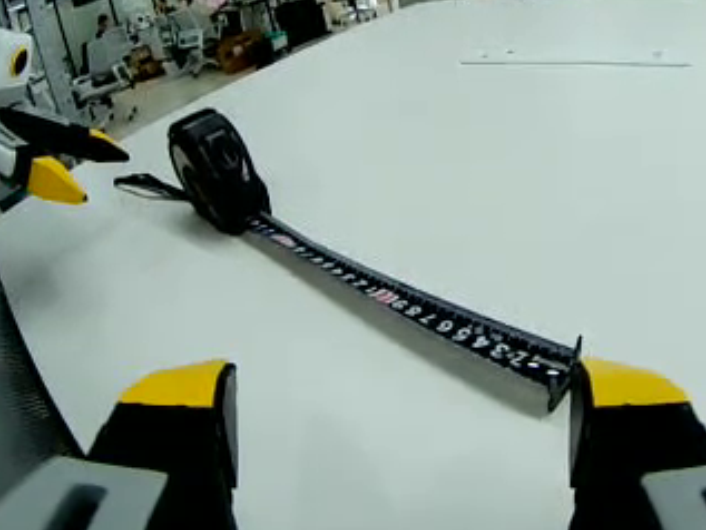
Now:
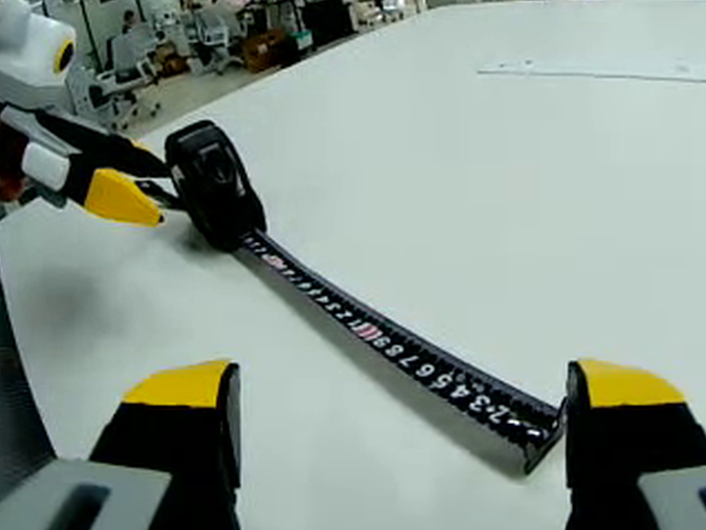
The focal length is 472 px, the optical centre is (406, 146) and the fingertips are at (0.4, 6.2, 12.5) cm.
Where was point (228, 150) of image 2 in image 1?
[233, 136]
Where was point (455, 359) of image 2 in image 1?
[473, 314]
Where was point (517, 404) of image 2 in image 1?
[535, 348]
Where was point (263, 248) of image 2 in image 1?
[271, 229]
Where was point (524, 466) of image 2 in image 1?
[546, 404]
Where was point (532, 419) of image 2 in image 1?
[551, 360]
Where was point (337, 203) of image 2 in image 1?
[338, 185]
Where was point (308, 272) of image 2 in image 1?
[319, 248]
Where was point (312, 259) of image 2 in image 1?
[321, 236]
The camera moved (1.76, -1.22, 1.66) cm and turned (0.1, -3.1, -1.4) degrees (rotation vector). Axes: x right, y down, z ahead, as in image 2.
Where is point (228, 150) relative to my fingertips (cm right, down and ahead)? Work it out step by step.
Same point in image 1: (233, 136)
Lens distortion: small
Corrected for the turn = (233, 136) rotated by (-0.1, 3.1, 1.4) degrees = (262, 133)
Disparity in x = 262 - 228 = 34 px
Pixels from centre = 262 - 406 = -144 px
Depth = (focal length · move right - pixels from centre · move ahead) / disparity = (472 · 1.76 - (-144) · 1.66) / 34 = (830.72 - (-239.04)) / 34 = 1069.76 / 34 = 31.5 cm
Right of the camera ≈ -12.5 cm
Down from the camera ≈ 0.3 cm
Offset = (right, down, depth) - fingertips = (-12.5, 0.3, 31.5) - (0.4, 6.2, 12.5) = (-12.9, -5.9, 19.0) cm
Between the fingers? no
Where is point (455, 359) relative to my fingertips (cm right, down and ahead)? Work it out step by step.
Same point in image 1: (473, 314)
Lens distortion: too large to triangulate
Depth ≈ 18.4 cm
Right of the camera ≈ 2.1 cm
Down from the camera ≈ 9.0 cm
Offset = (right, down, depth) - fingertips = (2.1, 9.0, 18.4) - (0.4, 6.2, 12.5) = (1.7, 2.8, 5.9) cm
Between the fingers? no
